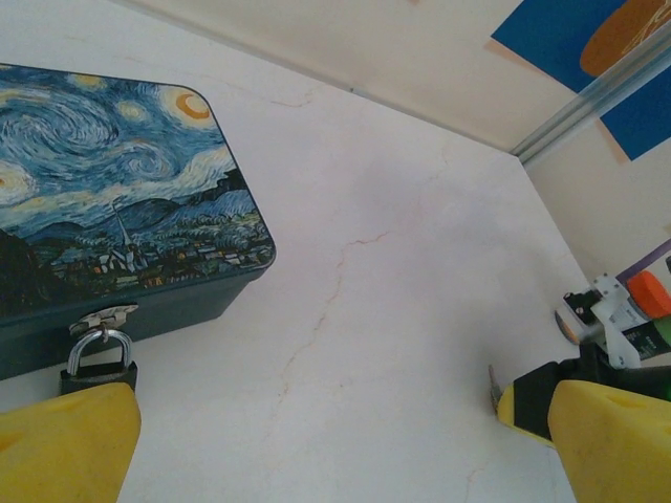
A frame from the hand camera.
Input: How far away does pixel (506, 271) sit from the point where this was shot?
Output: 51.1 centimeters
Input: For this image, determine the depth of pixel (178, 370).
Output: 23.8 centimeters
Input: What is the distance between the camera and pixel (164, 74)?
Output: 35.6 centimeters
